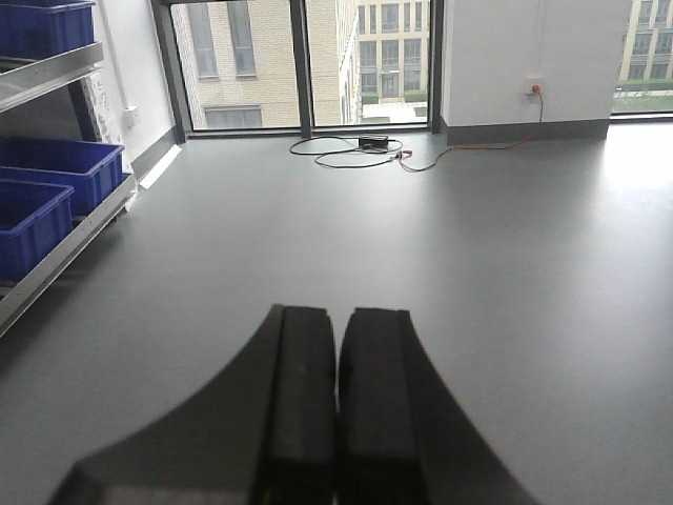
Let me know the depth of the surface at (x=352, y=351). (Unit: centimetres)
The depth is 10.7 cm.

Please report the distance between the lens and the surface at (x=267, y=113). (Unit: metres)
About 3.415 m.

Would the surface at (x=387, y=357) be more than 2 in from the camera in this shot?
Yes

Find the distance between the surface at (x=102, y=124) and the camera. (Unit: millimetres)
Roughly 2364 mm.

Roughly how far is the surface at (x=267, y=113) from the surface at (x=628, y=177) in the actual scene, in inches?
Straight line: 83.0 in.

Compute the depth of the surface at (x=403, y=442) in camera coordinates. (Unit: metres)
The surface at (x=403, y=442) sits about 0.083 m away.

